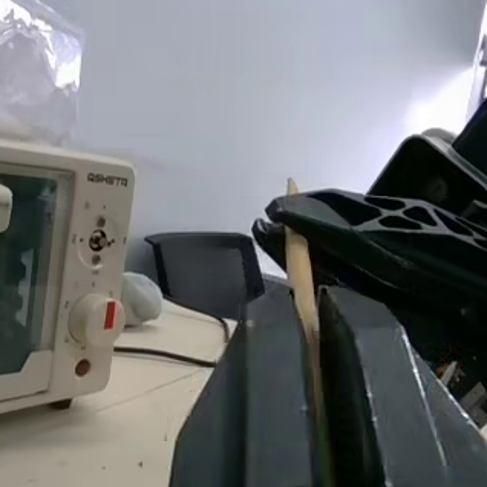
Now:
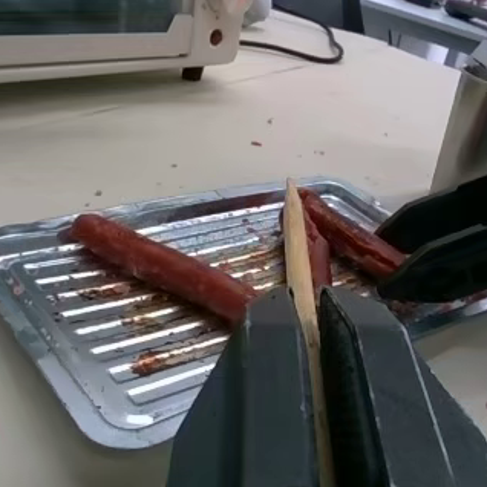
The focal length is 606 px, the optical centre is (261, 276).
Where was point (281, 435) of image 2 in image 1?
on the gripper
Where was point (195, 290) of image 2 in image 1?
out of view
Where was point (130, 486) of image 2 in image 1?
out of view
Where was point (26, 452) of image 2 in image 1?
out of view
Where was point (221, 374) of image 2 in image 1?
on the gripper
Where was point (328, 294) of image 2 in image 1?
on the gripper
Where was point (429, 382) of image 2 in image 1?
on the gripper
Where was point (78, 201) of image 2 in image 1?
out of view
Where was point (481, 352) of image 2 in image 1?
out of view
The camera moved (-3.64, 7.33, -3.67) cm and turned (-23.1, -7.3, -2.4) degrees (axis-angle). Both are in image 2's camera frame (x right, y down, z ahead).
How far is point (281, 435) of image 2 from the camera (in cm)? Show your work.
Same point in image 1: it moves with the camera, so can't triangulate
Depth ≈ 6.3 cm
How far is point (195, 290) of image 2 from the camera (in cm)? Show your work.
Same point in image 1: out of view, so can't triangulate
Depth ≈ 23.9 cm
